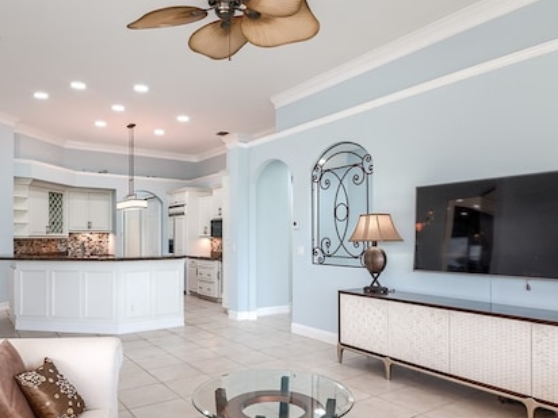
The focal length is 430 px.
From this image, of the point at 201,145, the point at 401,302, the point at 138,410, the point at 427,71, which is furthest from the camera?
the point at 201,145

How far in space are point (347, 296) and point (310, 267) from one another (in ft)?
4.11

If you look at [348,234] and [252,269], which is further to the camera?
[252,269]

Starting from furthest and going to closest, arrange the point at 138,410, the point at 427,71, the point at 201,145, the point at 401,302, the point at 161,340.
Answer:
the point at 201,145 > the point at 161,340 > the point at 427,71 > the point at 401,302 > the point at 138,410

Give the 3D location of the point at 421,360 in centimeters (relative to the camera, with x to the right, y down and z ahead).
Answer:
(122, 131, 363)

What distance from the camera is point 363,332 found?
4.15 metres

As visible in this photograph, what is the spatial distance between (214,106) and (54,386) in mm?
5403

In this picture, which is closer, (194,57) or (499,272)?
(499,272)

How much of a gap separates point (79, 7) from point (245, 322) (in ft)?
14.9

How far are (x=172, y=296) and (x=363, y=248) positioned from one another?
298 centimetres

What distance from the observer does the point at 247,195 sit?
6.80 metres

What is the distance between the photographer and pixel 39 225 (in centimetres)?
849

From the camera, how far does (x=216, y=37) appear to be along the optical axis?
265 centimetres

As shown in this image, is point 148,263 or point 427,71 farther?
point 148,263

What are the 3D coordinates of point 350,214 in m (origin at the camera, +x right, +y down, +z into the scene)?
(0.86, 0.08, 5.22)

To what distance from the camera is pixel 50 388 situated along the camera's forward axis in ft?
6.29

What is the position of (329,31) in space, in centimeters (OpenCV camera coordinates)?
(50, -175, 442)

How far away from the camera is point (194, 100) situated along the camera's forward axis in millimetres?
6489

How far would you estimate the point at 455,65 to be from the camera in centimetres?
424

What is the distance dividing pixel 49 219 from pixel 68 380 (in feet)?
25.1

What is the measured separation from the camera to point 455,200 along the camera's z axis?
3852 mm

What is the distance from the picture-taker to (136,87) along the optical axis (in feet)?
19.2

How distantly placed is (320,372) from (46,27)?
4296 millimetres
